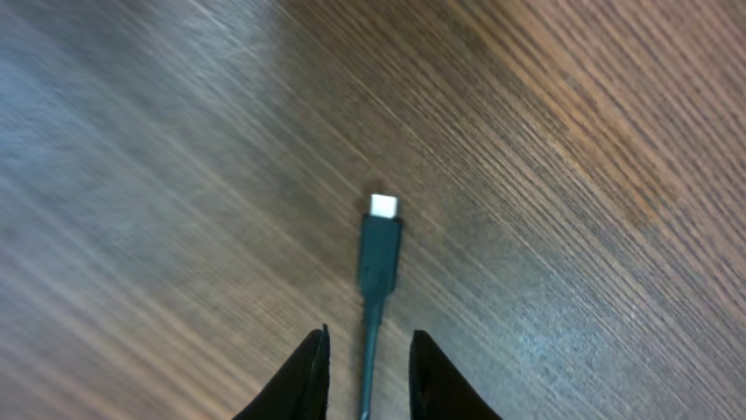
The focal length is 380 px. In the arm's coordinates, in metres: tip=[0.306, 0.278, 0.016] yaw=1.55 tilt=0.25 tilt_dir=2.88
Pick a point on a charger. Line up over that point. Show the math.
Charger: at (379, 251)
Where the gripper would land: (364, 303)
Error right in the image ≈ 0.005 m
Error up in the image ≈ 0.018 m
Image right, in the arm's axes = (cos(yaw), sin(yaw)) = (cos(1.55), sin(1.55)) = (0.021, 1.000)
Image up, in the arm's axes = (-sin(yaw), cos(yaw)) = (-1.000, 0.021)
Move = error right × image right + error up × image up = 0.005 × (0.021, 1.000) + 0.018 × (-1.000, 0.021) = (-0.018, 0.005) m
New position = tip + move = (0.306, 0.278) + (-0.018, 0.005) = (0.288, 0.283) m
Distance to move = √((-0.018)² + 0.005²) = 0.019 m
Lined up to begin with (within 0.02 m)? 0.019 < 0.02, so yes
